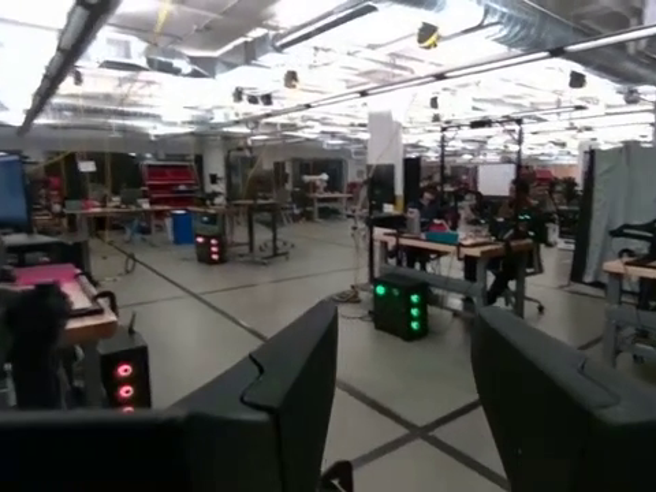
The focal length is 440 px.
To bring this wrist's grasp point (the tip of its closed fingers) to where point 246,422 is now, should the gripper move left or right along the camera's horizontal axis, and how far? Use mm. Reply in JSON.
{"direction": "left", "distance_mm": 30}

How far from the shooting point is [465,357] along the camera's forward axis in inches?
134.83

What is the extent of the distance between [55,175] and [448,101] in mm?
4896

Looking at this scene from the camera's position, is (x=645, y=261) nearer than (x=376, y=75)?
Yes

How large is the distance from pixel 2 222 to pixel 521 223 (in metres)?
3.683

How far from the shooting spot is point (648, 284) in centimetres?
265.3

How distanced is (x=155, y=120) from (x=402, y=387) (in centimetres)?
476.4

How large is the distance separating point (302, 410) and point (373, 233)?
168.59 inches

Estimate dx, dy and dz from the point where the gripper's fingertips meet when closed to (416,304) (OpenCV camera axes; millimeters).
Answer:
(737, 475, 3630)

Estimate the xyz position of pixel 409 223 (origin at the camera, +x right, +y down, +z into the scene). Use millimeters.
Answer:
(742, -205, 3972)

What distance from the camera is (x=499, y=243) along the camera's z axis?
3401 mm

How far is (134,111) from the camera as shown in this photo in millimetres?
5780

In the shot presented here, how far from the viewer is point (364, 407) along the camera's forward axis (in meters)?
2.755

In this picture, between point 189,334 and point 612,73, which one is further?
point 612,73

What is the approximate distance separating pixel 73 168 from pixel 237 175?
76.75 inches

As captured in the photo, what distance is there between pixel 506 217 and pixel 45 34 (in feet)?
14.824

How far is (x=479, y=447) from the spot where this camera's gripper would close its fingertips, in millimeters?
2546

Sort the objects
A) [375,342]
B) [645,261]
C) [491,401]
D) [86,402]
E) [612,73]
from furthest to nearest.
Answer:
[612,73] > [375,342] > [645,261] > [86,402] > [491,401]

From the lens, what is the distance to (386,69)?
571.2cm

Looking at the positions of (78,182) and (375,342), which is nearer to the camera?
(375,342)

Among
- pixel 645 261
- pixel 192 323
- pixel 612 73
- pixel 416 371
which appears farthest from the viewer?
pixel 612 73

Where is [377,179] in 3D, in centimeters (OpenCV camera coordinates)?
(52.4, -68.4, 455.7)

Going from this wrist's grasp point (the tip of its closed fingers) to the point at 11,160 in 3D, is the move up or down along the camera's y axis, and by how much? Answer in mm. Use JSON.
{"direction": "up", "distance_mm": 550}

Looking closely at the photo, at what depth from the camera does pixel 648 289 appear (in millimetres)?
2655

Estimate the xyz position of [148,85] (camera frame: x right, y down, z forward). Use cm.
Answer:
(-219.0, -197.6, 563.5)

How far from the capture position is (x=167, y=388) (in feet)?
10.190

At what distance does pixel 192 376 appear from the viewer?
325.6 centimetres
